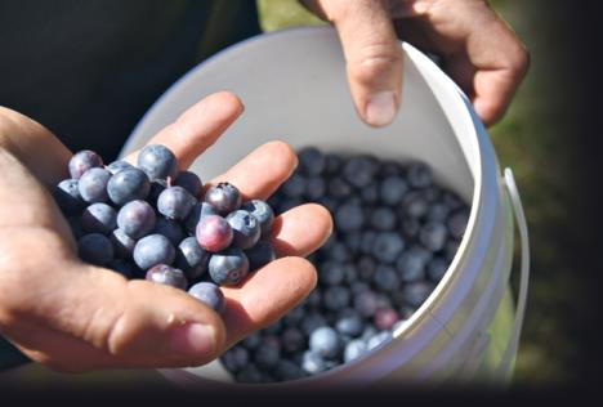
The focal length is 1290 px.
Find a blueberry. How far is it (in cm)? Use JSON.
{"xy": [128, 186], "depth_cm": 52.5}
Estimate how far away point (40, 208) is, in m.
0.48
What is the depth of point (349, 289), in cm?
67.8
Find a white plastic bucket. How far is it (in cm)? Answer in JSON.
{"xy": [420, 132], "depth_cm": 65.1}
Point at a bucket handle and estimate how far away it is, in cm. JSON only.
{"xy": [522, 276], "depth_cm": 59.2}
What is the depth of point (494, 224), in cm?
54.5
